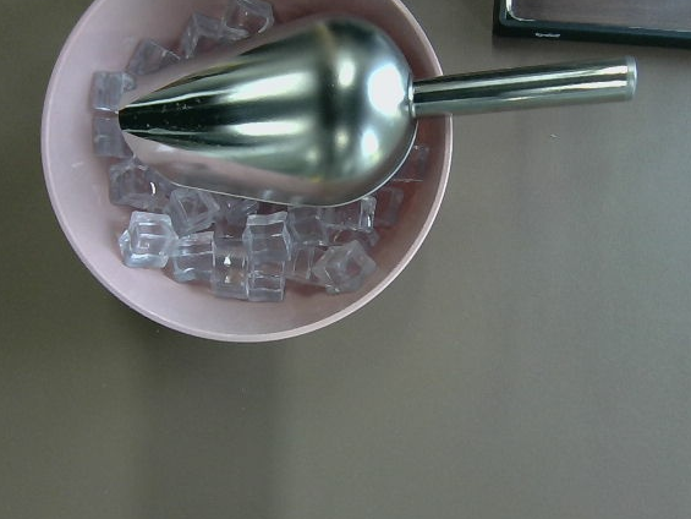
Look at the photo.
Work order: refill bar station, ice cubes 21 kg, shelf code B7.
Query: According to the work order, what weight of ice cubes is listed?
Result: 21 kg
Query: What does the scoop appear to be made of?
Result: It appears to be made of polished metal.
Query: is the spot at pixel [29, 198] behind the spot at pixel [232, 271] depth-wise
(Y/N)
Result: Y.
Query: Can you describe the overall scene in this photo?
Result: A round pink bowl holding clear, ice-like cubes sits on a plain grey-brown surface, with a shiny scoop resting on top of the cubes. The scoop's handle sticks out over the right side of the bowl. Part of a dark-edged object shows in the top right corner.
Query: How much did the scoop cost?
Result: Can't tell from the photo
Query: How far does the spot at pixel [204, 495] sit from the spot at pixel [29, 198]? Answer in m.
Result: 0.225
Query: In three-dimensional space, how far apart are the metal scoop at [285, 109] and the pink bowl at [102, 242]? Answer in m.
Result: 0.120
